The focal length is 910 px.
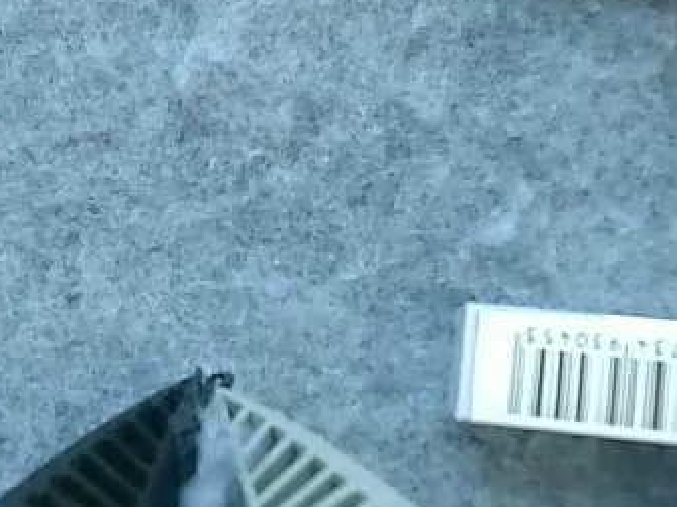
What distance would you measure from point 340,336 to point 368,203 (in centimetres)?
2.1

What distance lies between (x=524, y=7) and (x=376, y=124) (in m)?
0.028

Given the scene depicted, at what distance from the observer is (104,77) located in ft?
0.474

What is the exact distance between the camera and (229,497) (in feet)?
0.393

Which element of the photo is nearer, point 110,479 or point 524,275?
point 110,479

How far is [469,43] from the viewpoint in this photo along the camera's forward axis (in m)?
0.143

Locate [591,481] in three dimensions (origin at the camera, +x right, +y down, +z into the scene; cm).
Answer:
(3.5, 3.2, 13.4)

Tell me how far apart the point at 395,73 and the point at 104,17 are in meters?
0.048

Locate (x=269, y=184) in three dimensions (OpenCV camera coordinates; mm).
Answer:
(-11, -11, 141)

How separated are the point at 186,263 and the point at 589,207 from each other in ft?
0.198

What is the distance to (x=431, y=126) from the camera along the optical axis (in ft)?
0.464

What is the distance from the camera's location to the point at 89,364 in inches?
5.46

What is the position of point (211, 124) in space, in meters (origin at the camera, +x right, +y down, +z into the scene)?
(-0.020, -0.020, 0.143)

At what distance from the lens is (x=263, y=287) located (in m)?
0.139

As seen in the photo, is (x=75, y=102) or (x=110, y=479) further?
(x=75, y=102)

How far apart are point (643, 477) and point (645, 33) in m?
0.064

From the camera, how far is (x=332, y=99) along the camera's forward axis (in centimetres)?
14.3

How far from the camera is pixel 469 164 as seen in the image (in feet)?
0.461

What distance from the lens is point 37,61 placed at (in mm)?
145

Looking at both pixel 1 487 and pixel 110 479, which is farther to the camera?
pixel 1 487
